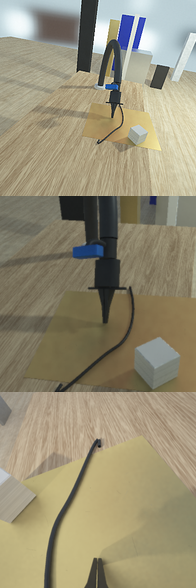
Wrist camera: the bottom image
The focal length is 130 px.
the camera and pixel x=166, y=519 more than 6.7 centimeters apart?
Yes
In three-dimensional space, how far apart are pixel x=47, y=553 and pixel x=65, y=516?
Around 5.1 centimeters.
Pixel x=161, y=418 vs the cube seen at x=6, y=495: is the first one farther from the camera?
Yes
